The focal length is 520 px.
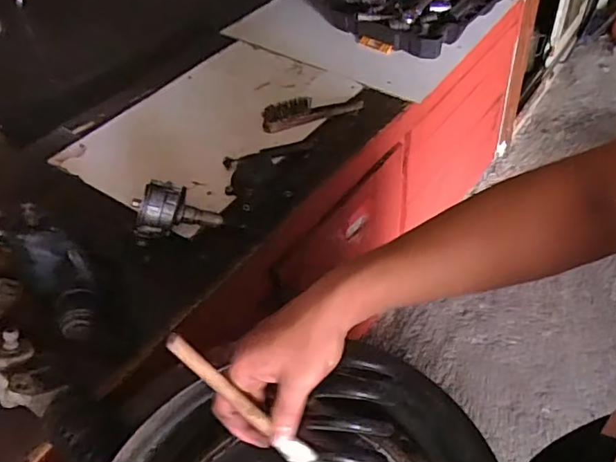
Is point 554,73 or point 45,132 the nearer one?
point 45,132

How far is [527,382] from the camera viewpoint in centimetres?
134.5

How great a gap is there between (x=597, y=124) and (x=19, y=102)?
1.88 m

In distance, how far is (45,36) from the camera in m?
1.04

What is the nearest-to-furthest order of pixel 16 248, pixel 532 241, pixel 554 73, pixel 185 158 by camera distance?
1. pixel 532 241
2. pixel 16 248
3. pixel 185 158
4. pixel 554 73

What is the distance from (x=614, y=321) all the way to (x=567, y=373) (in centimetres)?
21.5

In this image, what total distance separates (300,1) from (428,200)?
2.255 ft

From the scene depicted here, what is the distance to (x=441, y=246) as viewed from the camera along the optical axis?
0.39 m

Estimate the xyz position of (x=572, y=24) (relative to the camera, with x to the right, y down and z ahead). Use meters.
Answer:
(1.154, -0.901, 2.088)

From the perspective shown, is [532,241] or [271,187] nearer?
[532,241]

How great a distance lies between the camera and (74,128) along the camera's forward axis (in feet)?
3.71

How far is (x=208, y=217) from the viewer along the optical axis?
0.89 meters

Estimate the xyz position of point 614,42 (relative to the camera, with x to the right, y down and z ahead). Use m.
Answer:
(1.417, -0.873, 2.184)

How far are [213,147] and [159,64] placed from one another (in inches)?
14.39

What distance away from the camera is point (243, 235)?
2.952ft

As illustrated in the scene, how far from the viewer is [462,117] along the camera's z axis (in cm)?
144.4

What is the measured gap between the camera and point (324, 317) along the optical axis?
40.0cm

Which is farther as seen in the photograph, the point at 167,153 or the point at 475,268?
the point at 167,153

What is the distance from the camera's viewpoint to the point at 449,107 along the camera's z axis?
134.1 cm

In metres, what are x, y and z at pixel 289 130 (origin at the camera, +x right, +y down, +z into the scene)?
(-0.026, -0.203, 1.060)

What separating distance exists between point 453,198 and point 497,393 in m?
0.64

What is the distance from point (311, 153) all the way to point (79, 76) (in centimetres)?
50.1

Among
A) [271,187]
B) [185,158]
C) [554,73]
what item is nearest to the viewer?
[271,187]
